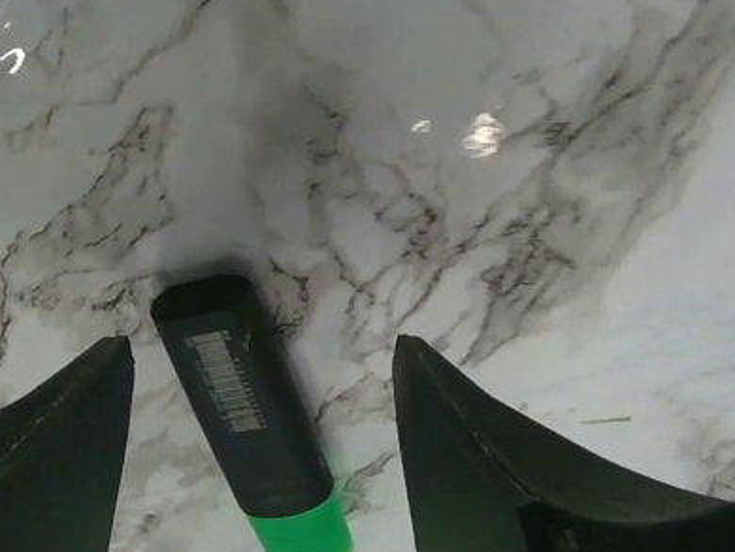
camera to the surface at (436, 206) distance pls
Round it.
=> 16 centimetres
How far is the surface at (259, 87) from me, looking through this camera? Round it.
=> 14 centimetres
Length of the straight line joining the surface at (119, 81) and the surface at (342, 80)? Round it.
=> 4 centimetres
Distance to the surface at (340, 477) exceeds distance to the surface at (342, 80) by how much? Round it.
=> 8 centimetres
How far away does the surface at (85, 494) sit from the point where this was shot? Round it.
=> 11 centimetres
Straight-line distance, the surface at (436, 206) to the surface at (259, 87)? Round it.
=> 5 centimetres
